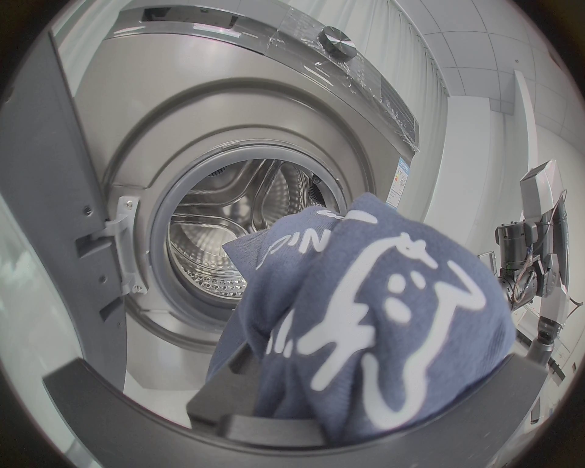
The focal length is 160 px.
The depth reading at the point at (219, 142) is 14.8 centimeters.
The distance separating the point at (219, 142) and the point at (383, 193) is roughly 30.4 centimeters.
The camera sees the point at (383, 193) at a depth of 29.2 centimeters.
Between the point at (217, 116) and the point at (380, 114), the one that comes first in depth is the point at (217, 116).
